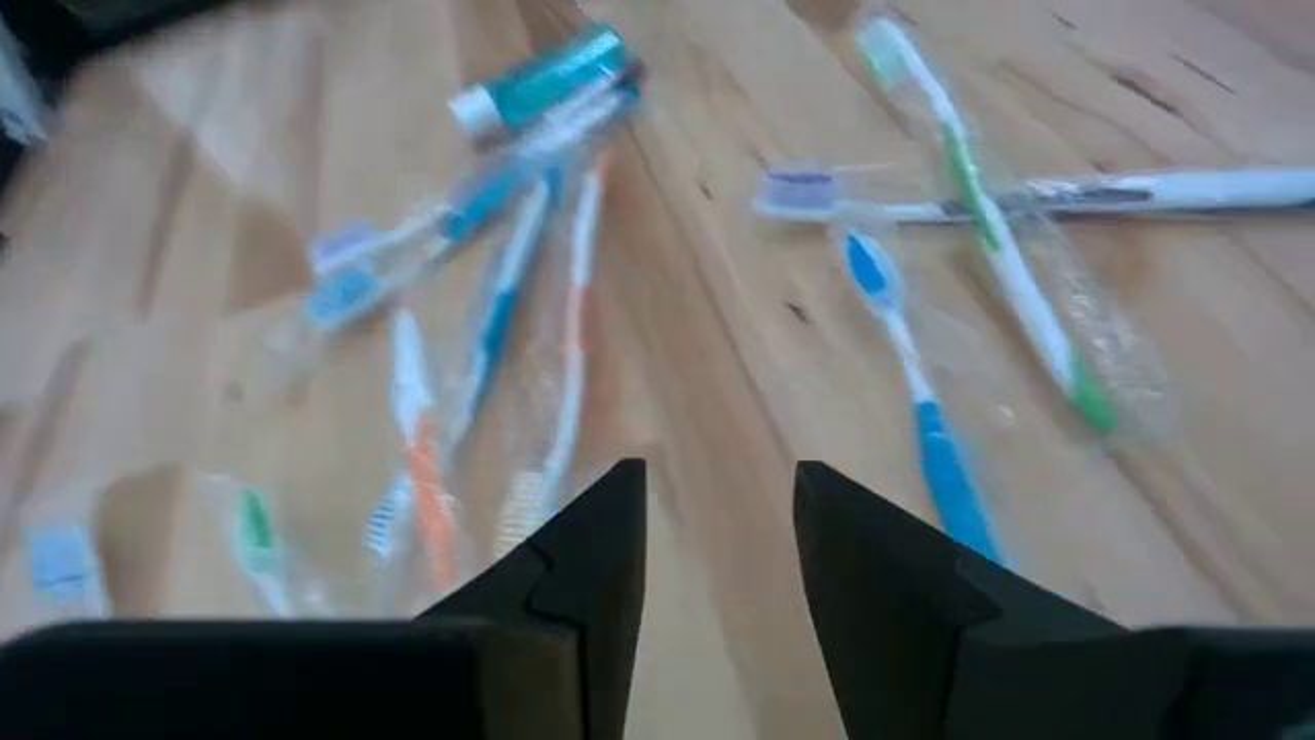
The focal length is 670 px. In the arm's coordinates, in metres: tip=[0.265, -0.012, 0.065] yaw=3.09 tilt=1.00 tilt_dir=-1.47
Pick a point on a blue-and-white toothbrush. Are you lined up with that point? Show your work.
Blue-and-white toothbrush: pixel (870, 266)
Where the gripper would land if it went straight down: (772, 619)
Gap right in the picture ≈ 0.044 m
Gap up in the picture ≈ 0.109 m
Picture right, in the arm's axes = (cos(yaw), sin(yaw)) = (cos(3.09), sin(3.09)) = (-0.999, 0.052)
Picture up, in the arm's axes = (-sin(yaw), cos(yaw)) = (-0.052, -0.999)
Move = gap right × picture right + gap up × picture up = 0.044 × (-0.999, 0.052) + 0.109 × (-0.052, -0.999) = (-0.050, -0.107) m
Target = tip + move = (0.265, -0.012) + (-0.050, -0.107) = (0.215, -0.119) m
Length of the move = √((-0.050)² + (-0.107)²) = 0.118 m
Lined up (within 0.02 m)? 0.118 ≥ 0.02, so no
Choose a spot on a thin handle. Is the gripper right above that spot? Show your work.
Thin handle: pixel (952, 486)
Where the gripper would land if it went straight down: (772, 619)
Gap right in the picture ≈ 0.052 m
Gap up in the picture ≈ 0.031 m
Picture right, in the arm's axes = (cos(yaw), sin(yaw)) = (cos(3.09), sin(3.09)) = (-0.999, 0.052)
Picture up, in the arm's axes = (-sin(yaw), cos(yaw)) = (-0.052, -0.999)
Move = gap right × picture right + gap up × picture up = 0.052 × (-0.999, 0.052) + 0.031 × (-0.052, -0.999) = (-0.054, -0.028) m
Target = tip + move = (0.265, -0.012) + (-0.054, -0.028) = (0.211, -0.040) m
Length of the move = √((-0.054)² + (-0.028)²) = 0.061 m
Lined up (within 0.02 m)? 0.061 ≥ 0.02, so no
